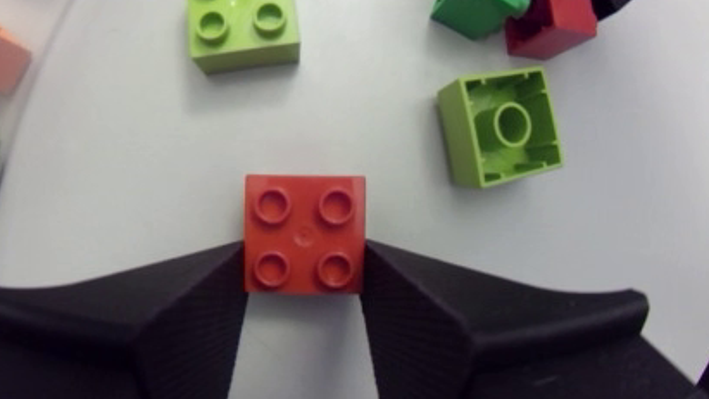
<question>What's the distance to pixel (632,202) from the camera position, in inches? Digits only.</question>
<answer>5.6</answer>
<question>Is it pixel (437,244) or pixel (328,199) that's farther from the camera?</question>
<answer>pixel (437,244)</answer>
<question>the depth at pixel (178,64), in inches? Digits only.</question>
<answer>4.4</answer>
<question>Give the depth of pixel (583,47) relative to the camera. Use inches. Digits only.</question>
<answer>5.3</answer>
